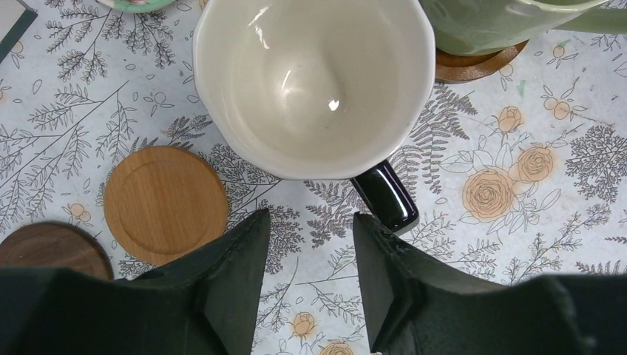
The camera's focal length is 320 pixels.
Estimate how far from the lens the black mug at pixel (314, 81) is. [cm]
approx. 12.4 centimetres
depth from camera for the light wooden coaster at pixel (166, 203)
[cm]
approx. 23.2 centimetres
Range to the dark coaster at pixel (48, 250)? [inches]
approx. 9.3 inches
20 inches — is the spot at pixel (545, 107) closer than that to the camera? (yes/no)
yes
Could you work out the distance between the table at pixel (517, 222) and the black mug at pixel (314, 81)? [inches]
approx. 8.2 inches
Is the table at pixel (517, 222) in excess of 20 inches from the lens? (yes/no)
no
